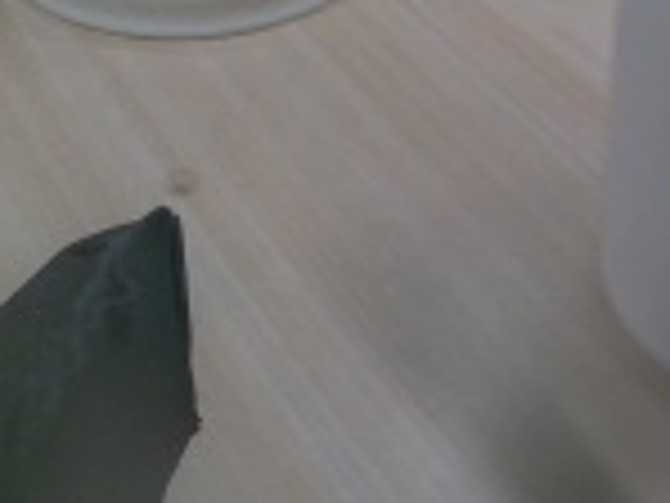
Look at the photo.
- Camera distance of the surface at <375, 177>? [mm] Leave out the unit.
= 182
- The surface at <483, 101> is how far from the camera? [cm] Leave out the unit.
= 19.0
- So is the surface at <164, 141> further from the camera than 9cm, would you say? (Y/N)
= Y
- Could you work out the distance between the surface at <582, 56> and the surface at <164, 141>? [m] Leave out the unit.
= 0.085
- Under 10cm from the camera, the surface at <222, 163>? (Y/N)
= N
